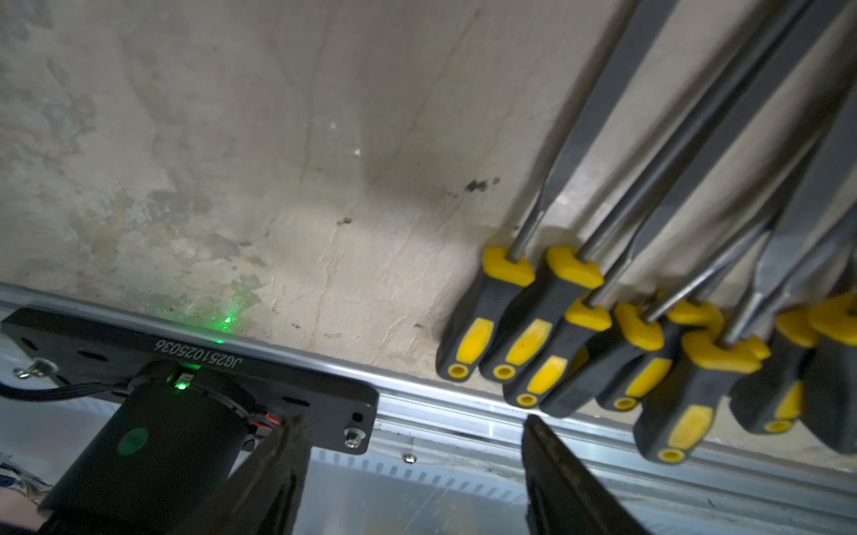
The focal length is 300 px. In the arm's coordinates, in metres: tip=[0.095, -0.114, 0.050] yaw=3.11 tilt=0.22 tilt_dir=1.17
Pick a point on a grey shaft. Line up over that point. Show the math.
Grey shaft: at (578, 138)
Where the gripper would land: (424, 321)
Error right in the image ≈ 0.040 m
Error up in the image ≈ 0.073 m
Image right, in the arm's axes = (cos(yaw), sin(yaw)) = (cos(3.11), sin(3.11)) = (-1.000, 0.032)
Image up, in the arm's axes = (-sin(yaw), cos(yaw)) = (-0.032, -1.000)
Move = error right * image right + error up * image up = 0.040 * (-1.000, 0.032) + 0.073 * (-0.032, -1.000) = (-0.042, -0.072) m
New position = tip + move = (0.095, -0.114) + (-0.042, -0.072) = (0.053, -0.186) m
Length of the move = sqrt((-0.042)^2 + (-0.072)^2) = 0.083 m
Lined up before the move (within 0.02 m)? 0.083 >= 0.02, so no
